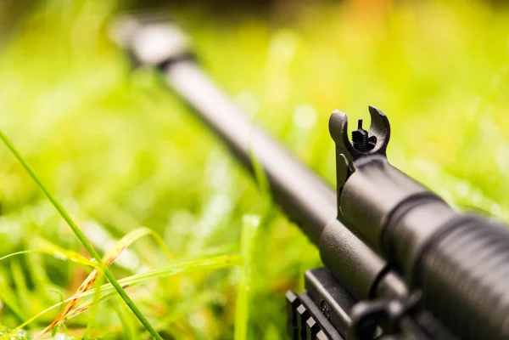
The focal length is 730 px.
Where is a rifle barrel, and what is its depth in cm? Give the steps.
Pixel: (257, 150)
Endpoints: (172, 63), (328, 221)
Size in the image = √((328 - 172)² + (221 - 63)²) = 222 px
True size ≈ 13.9 cm
Depth = focal length · true size / size in the image = 730 · 13.9 / 222 = 45.7 cm
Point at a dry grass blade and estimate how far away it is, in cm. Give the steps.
Pixel: (143, 278)
Endpoints: (8, 336), (237, 254)
Size in the image = √((237 - 8)² + (336 - 254)²) = 243 px
True size ≈ 12.2 cm
Depth = focal length · true size / size in the image = 730 · 12.2 / 243 = 36.7 cm
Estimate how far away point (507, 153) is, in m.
0.546
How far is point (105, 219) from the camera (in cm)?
52.0
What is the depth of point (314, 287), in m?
0.349
